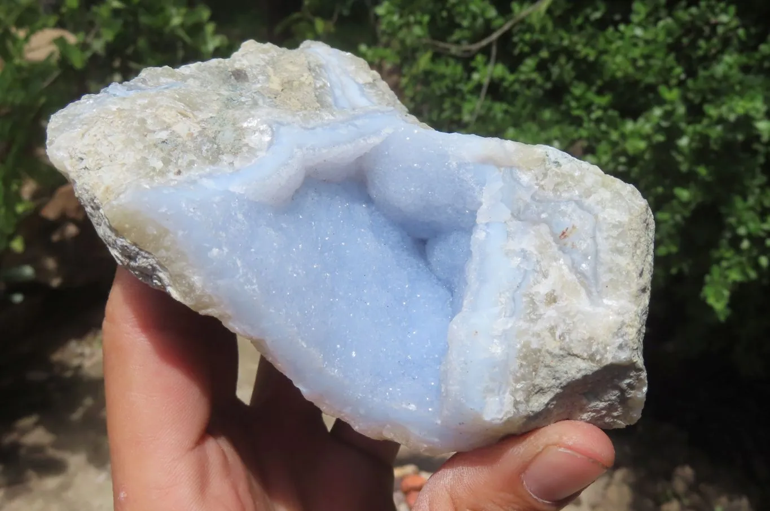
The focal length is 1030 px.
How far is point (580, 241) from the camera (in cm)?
19.9
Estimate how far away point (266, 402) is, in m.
0.269
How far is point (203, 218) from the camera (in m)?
0.192
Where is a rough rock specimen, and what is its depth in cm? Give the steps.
Pixel: (371, 245)
Endpoints: (57, 115), (643, 369)
Apparent size = √((643 - 57)² + (369 - 115)²) = 639 px
True size ≈ 12.5 cm
Distance = focal length × true size / apparent size = 1030 × 12.5 / 639 = 20.1 cm
